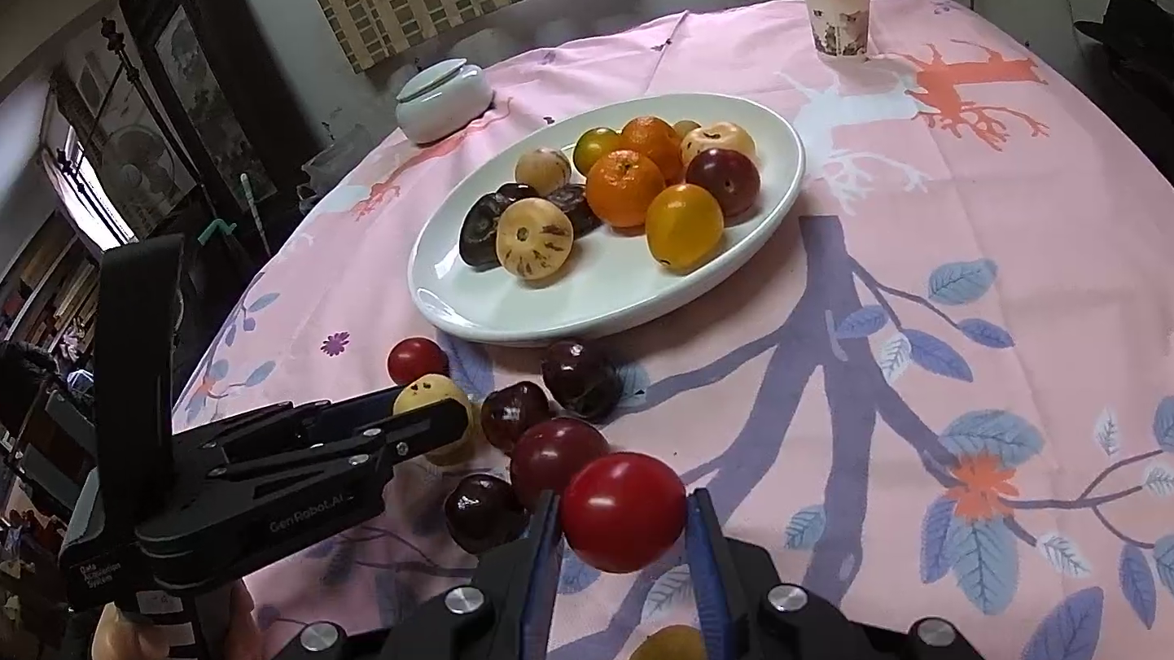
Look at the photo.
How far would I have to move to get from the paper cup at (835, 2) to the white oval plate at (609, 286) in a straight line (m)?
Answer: It comes to 0.363m.
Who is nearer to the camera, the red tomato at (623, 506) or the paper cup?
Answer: That's the red tomato.
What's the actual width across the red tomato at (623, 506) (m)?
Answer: It's about 0.032m across.
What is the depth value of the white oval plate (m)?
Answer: It's about 0.265m away.
